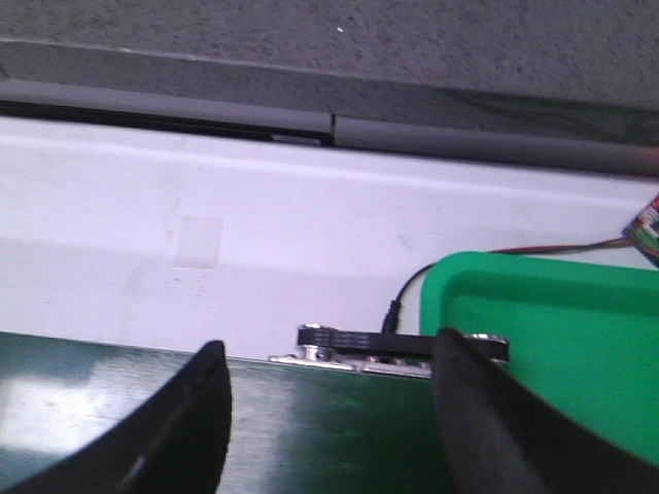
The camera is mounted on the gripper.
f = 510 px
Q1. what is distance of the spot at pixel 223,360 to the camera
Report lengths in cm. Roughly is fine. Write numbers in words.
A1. ten centimetres

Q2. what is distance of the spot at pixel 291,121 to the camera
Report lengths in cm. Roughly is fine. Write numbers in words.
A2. thirty-nine centimetres

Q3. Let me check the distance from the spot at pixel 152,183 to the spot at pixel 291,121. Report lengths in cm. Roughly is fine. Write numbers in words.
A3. eleven centimetres

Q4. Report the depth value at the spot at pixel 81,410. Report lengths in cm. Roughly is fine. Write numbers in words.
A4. twenty-six centimetres

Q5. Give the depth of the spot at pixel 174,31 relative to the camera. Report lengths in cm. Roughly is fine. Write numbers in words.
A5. thirty-two centimetres

